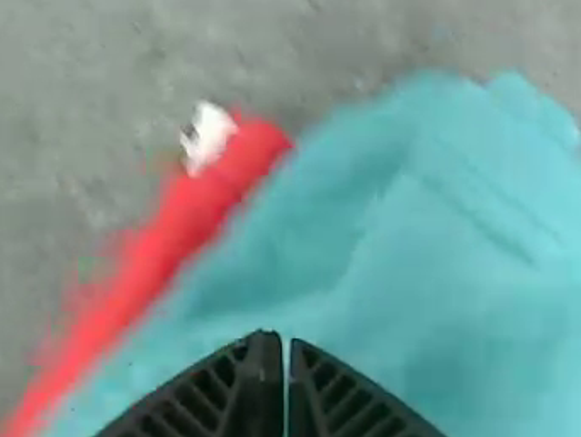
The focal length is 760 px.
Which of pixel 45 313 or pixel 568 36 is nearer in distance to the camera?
pixel 45 313

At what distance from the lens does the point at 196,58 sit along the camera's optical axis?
0.811 feet

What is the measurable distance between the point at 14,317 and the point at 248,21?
118 millimetres

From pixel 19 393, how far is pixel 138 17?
4.63 inches

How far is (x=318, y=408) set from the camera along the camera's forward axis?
0.114 m

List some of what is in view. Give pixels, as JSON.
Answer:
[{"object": "teal shirt", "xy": [493, 334]}, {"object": "red shirt", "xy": [162, 249]}]

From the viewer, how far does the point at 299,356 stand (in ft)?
0.420

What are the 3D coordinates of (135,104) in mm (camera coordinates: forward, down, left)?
(238, -35, 47)

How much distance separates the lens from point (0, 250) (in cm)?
21.7

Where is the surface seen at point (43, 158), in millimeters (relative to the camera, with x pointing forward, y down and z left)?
(226, -17, 71)

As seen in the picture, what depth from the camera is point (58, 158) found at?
0.228 meters

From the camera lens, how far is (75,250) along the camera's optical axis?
22.3 cm

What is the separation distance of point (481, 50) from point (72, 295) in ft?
0.552

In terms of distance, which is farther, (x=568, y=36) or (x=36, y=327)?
(x=568, y=36)

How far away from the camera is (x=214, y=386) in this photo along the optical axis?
4.74 inches

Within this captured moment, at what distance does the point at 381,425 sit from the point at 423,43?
19.5cm

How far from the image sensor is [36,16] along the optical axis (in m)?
0.235
